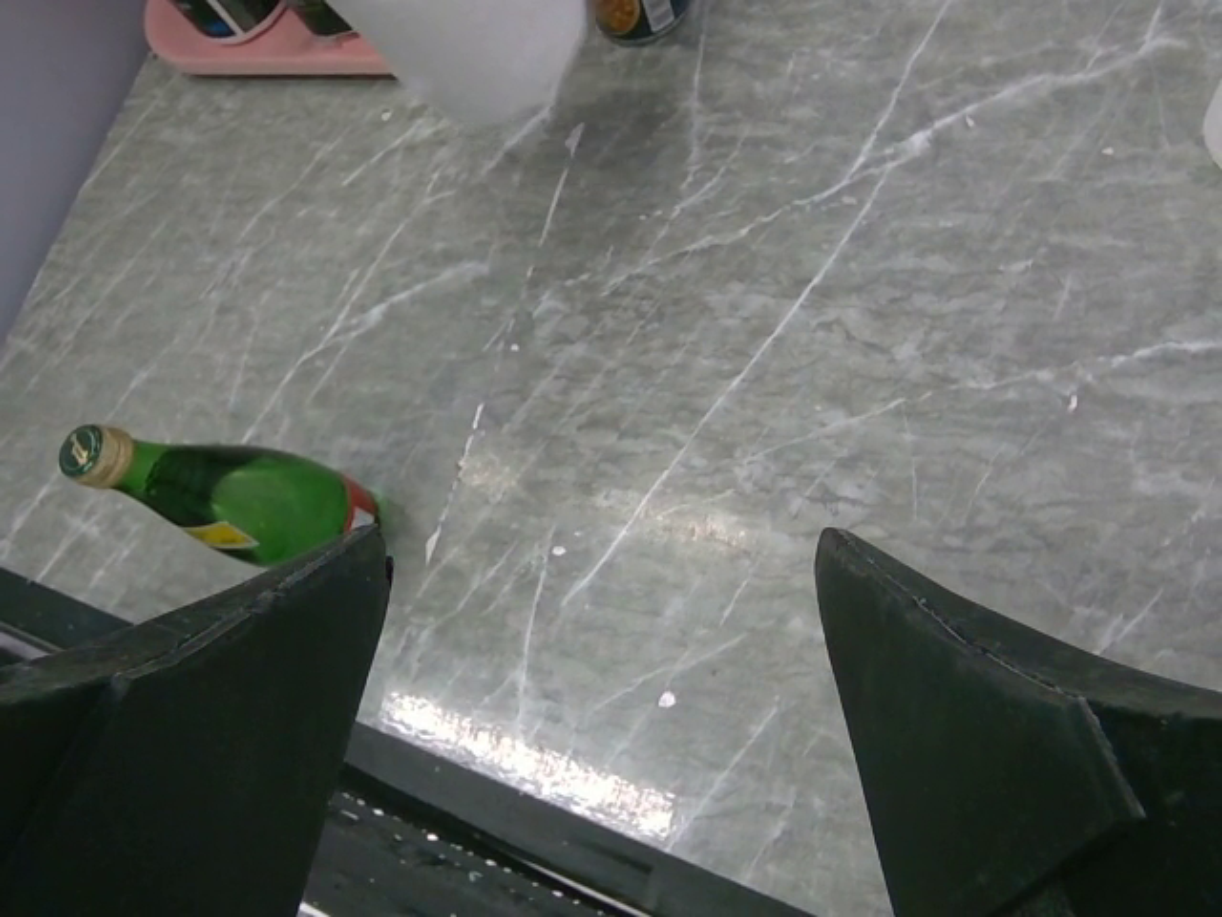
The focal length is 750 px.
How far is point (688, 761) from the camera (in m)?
0.39
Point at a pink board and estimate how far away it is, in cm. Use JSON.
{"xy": [287, 48], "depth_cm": 62.3}
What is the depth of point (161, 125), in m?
0.69
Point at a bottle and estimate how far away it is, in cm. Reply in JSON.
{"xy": [264, 507], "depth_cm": 40.0}
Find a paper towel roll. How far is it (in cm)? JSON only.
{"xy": [520, 42], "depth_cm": 39.8}
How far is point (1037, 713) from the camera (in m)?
0.07
